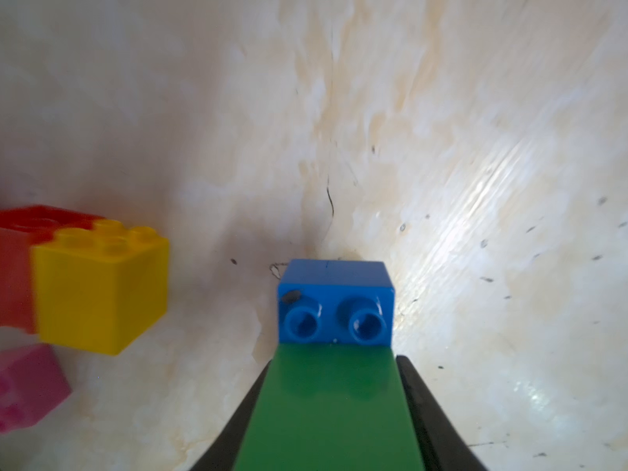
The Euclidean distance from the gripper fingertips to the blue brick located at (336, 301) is 3 cm.
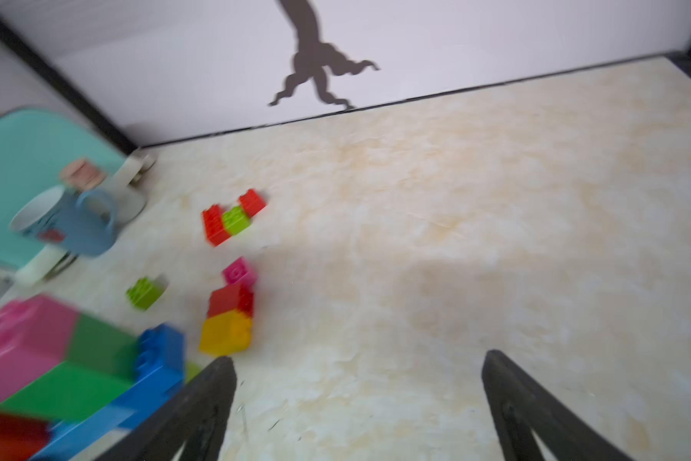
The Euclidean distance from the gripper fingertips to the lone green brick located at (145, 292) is 40 cm.
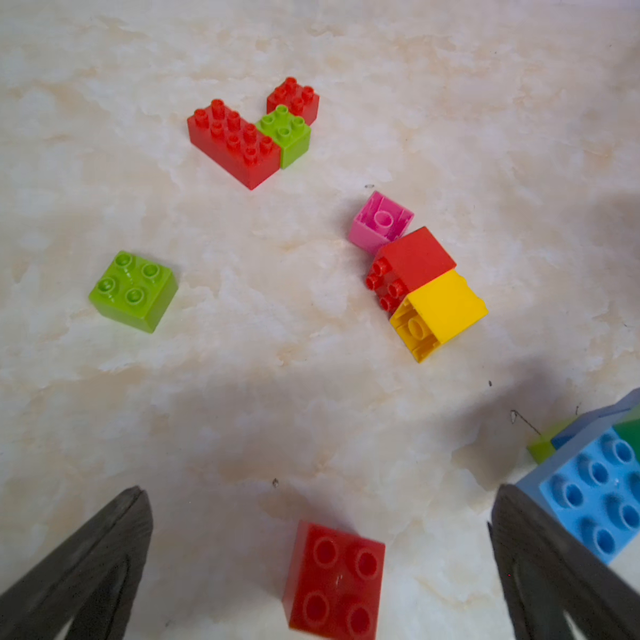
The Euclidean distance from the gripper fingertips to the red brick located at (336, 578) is 6 cm.
